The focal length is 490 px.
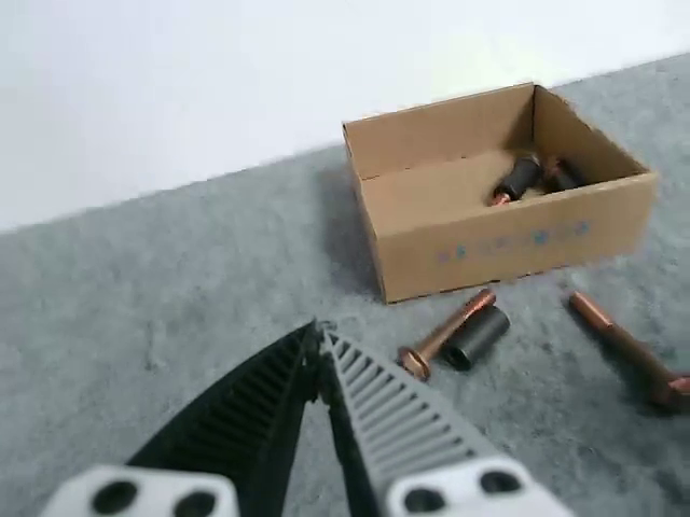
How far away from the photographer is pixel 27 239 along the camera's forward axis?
455 millimetres

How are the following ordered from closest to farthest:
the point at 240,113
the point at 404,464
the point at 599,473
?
1. the point at 404,464
2. the point at 599,473
3. the point at 240,113

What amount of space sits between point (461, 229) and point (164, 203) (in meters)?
0.306

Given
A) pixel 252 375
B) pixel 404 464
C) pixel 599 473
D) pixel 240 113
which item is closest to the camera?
pixel 404 464

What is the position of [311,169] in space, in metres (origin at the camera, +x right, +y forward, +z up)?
(-0.033, 0.445, 0.081)

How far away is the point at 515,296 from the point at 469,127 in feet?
0.534

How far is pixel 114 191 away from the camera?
45.4cm

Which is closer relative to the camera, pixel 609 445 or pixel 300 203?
pixel 609 445

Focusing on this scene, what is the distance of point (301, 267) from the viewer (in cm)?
33.8

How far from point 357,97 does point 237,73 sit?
0.107 m

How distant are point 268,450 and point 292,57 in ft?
1.276

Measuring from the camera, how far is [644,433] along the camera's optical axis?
0.672 feet

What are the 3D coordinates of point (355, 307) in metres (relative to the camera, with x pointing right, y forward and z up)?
(0.005, 0.297, -0.030)

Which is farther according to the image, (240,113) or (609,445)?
(240,113)

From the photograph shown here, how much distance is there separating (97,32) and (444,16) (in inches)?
11.13

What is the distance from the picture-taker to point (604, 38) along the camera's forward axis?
454 millimetres

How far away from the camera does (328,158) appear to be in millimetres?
454

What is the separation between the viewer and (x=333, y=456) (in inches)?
8.92

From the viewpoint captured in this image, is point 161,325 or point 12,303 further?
point 12,303

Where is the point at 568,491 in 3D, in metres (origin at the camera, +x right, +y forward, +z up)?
(0.089, 0.194, -0.093)

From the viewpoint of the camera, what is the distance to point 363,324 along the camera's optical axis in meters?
0.284

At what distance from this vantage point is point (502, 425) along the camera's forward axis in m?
0.220

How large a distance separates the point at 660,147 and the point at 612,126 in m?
0.046
